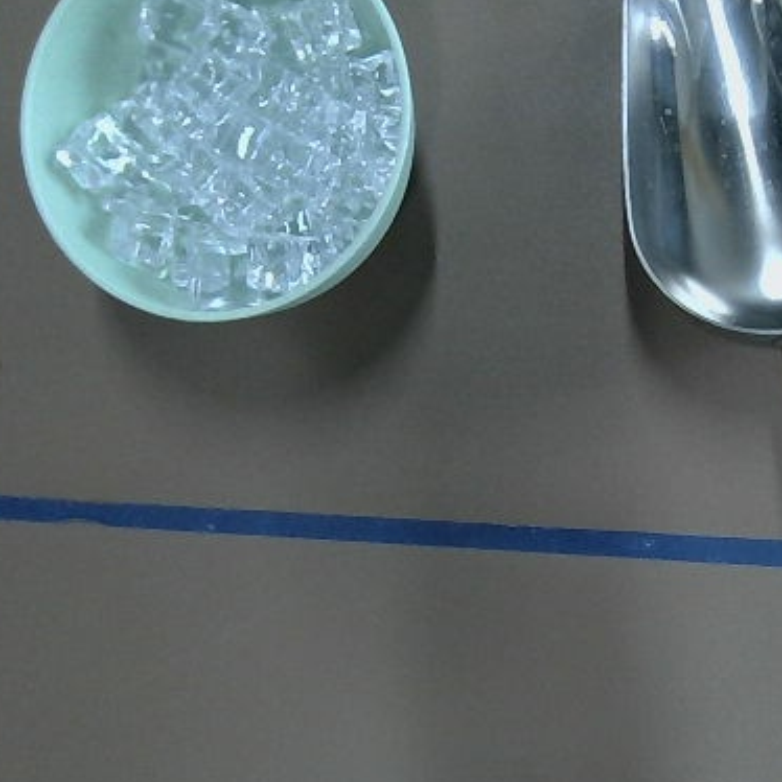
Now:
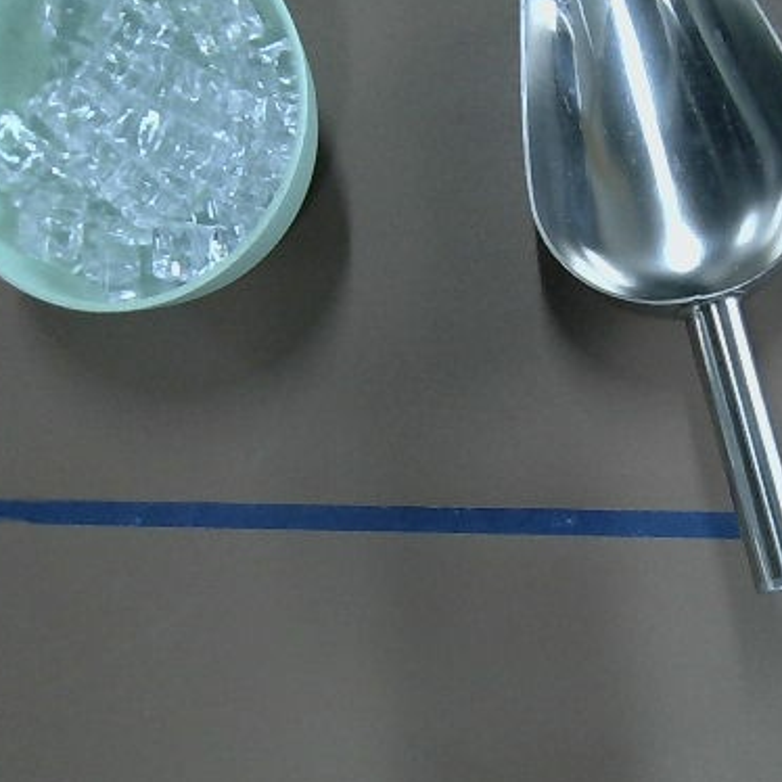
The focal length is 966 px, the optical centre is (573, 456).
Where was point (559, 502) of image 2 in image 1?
[638, 525]
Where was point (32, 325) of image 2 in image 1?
[114, 327]
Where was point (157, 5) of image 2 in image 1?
[255, 11]
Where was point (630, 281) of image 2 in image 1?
[727, 308]
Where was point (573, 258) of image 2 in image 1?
[672, 283]
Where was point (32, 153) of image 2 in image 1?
[124, 156]
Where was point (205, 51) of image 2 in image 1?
[303, 59]
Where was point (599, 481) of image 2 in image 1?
[679, 505]
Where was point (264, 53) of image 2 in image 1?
[363, 64]
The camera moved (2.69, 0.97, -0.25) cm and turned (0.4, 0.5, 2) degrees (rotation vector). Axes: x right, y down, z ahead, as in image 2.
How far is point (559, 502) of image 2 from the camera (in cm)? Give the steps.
Match in image 1: (638, 525)
Lens distortion: small
Without the rotation = (638, 525) rotated by (-0.4, -0.5, -2) degrees = (632, 530)
Shift in x = 632 − 559 = 73 px
Pixels from centre = 632 − 573 = 59 px
Depth = (focal length × move right − pixels from centre × move ahead) / shift = (966 × 2.69 − 59 × (-0.25)) / 73 = (2598.54 − (-14.75)) / 73 = 2613.29 / 73 = 35.8 cm
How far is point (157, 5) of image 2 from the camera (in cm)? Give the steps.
Match in image 1: (255, 11)
Lens distortion: small
Without the rotation = (255, 11) rotated by (-0.4, -0.5, -2) degrees = (231, 29)
Shift in x = 231 − 157 = 74 px
Pixels from centre = 231 − 573 = -342 px
Depth = (focal length × move right − pixels from centre × move ahead) / shift = (966 × 2.69 − (-342) × (-0.25)) / 74 = (2598.54 − 85.5) / 74 = 2513.04 / 74 = 34.0 cm
